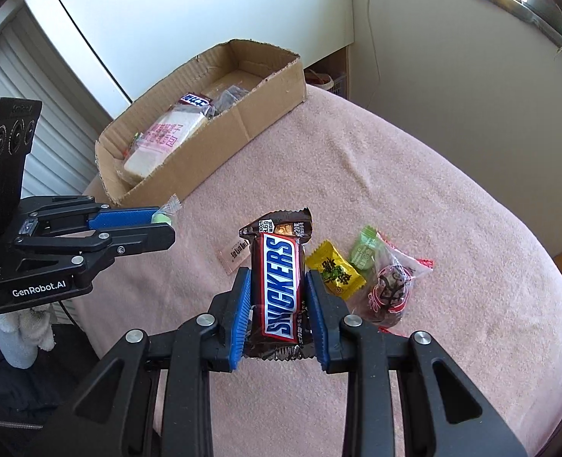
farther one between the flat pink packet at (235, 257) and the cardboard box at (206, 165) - the cardboard box
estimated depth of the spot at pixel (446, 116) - 46.9 cm
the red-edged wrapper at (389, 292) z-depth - 14.0 cm
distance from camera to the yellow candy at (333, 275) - 17.3 cm
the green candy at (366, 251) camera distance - 18.0 cm
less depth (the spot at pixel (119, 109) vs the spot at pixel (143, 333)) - the spot at pixel (143, 333)
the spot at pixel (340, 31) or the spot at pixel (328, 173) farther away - the spot at pixel (340, 31)
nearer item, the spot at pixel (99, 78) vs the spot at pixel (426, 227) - the spot at pixel (426, 227)
